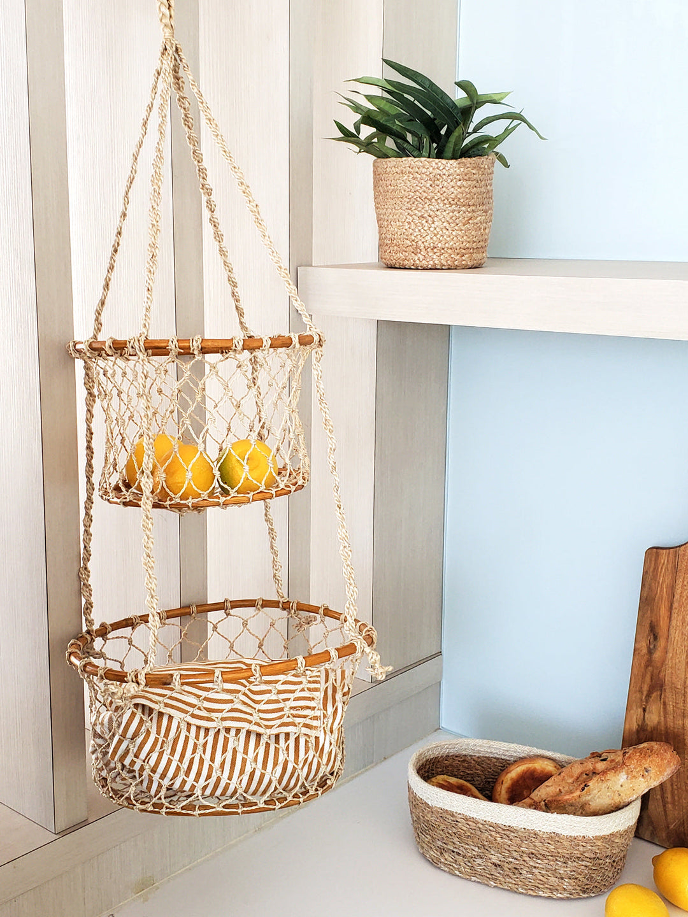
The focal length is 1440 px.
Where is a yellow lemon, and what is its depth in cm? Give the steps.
Pixel: (186, 473)
Endpoints: (181, 443), (191, 499)
Span in pixels = sqrt((191 - 181)^2 + (499 - 443)^2) = 57 px
True span ≈ 6.5 cm
Distance from the camera = focal length * true span / span in pixels = 1440 * 6.5 / 57 = 164.2 cm
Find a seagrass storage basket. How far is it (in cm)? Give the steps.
Pixel: (511, 827)
Endpoints: (408, 783), (619, 873)
Span in pixels = sqrt((619 - 408)^2 + (873 - 783)^2) = 229 px
True span ≈ 30.4 cm
Distance from the camera = focal length * true span / span in pixels = 1440 * 30.4 / 229 = 191.2 cm
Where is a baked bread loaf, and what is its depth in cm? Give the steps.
Pixel: (606, 781)
Endpoints: (517, 804), (677, 756)
Span in pixels = sqrt((677 - 517)^2 + (804 - 756)^2) = 167 px
True span ≈ 22.0 cm
Distance from the camera = focal length * true span / span in pixels = 1440 * 22.0 / 167 = 189.7 cm
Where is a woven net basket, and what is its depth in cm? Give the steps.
Pixel: (219, 706)
Endpoints: (93, 728), (351, 681)
Span in pixels = sqrt((351 - 93)^2 + (728 - 681)^2) = 262 px
True span ≈ 30.1 cm
Distance from the camera = focal length * true span / span in pixels = 1440 * 30.1 / 262 = 165.4 cm
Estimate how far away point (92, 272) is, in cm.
183.1
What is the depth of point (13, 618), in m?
1.742
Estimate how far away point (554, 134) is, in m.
2.106
